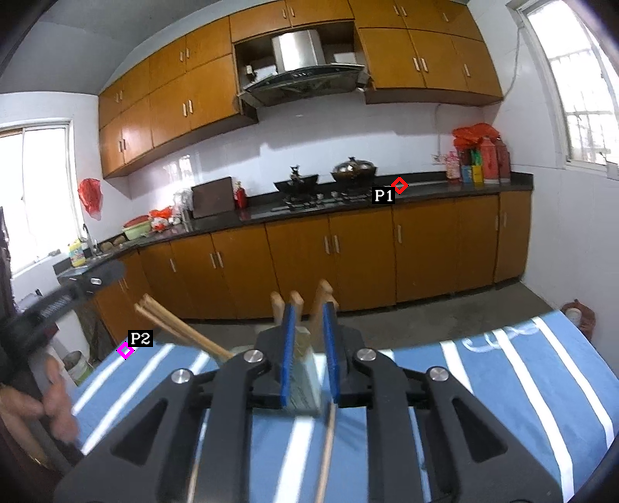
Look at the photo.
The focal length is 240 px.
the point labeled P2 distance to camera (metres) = 0.485
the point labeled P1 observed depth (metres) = 1.717
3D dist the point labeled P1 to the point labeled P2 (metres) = 1.915
